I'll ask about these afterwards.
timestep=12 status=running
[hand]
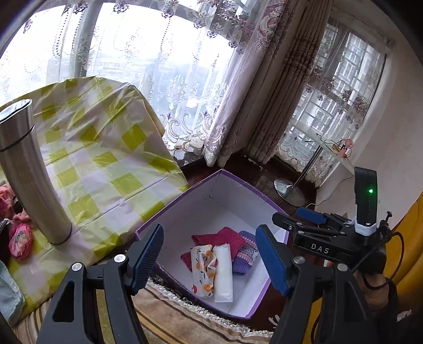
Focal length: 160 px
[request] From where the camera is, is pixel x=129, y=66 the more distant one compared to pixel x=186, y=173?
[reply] no
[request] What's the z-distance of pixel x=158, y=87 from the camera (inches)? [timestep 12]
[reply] Close to 29.8 inches.
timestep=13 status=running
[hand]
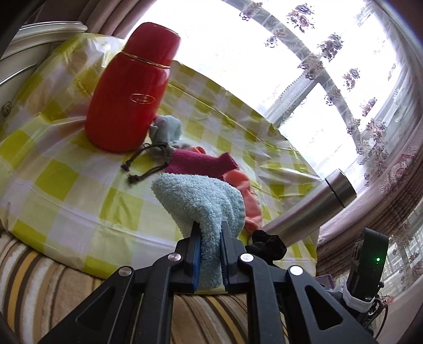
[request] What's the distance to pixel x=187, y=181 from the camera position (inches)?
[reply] It's 4.8 inches away.
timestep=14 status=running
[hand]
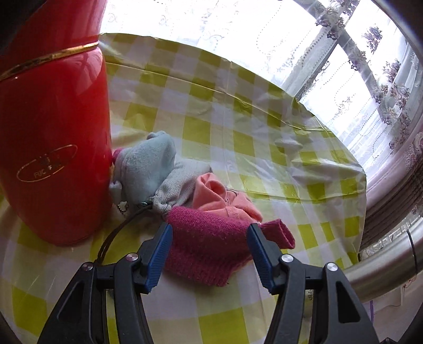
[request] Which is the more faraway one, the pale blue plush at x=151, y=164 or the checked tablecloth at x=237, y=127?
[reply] The checked tablecloth, I'd say.
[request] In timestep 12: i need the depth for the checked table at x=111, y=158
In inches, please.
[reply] It's about 14.2 inches away.
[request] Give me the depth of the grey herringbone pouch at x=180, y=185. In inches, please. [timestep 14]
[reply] 7.3 inches.
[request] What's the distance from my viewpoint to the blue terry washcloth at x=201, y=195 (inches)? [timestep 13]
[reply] It's about 4.5 inches away.
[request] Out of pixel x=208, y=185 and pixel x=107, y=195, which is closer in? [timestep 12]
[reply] Pixel x=107, y=195 is in front.
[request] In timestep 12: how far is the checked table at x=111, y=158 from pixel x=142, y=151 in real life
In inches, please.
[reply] Just about 3.4 inches.
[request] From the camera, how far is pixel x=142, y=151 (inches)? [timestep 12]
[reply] It's about 14.8 inches away.
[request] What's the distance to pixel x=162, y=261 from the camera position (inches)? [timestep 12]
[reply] Somewhere near 12.7 inches.
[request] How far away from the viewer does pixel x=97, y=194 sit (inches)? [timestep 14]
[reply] I'd say 4.6 inches.
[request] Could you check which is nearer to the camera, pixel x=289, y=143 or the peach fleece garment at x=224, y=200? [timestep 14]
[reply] The peach fleece garment at x=224, y=200 is the nearer one.
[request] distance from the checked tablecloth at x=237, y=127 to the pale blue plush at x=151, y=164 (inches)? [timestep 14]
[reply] Roughly 10.3 inches in a straight line.
